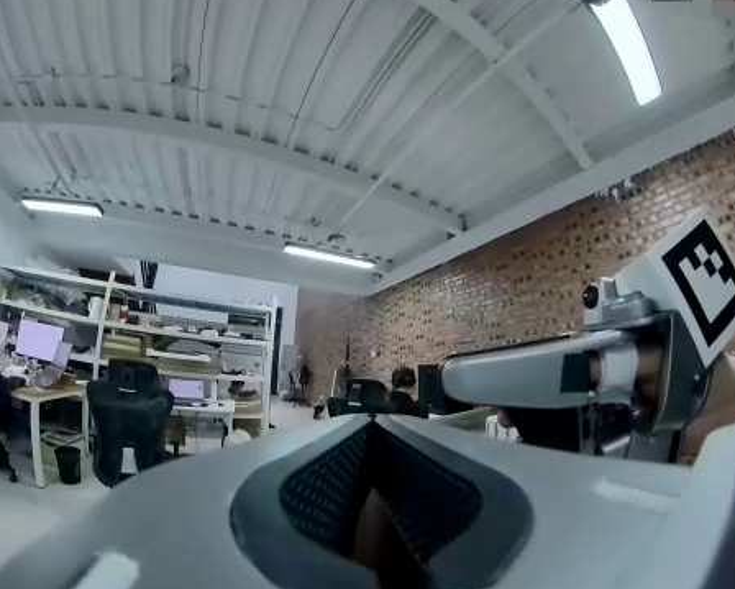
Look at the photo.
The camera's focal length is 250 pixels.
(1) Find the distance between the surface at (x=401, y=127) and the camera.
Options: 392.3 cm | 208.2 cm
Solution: 208.2 cm
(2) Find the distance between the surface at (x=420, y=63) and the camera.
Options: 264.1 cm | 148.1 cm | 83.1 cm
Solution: 148.1 cm
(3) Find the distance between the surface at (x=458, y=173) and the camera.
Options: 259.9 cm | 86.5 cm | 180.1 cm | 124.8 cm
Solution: 259.9 cm
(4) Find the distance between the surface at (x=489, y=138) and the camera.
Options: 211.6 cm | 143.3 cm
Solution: 211.6 cm
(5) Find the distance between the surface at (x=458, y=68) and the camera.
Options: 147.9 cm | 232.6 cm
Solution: 147.9 cm
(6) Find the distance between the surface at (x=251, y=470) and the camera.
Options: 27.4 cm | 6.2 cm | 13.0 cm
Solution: 6.2 cm
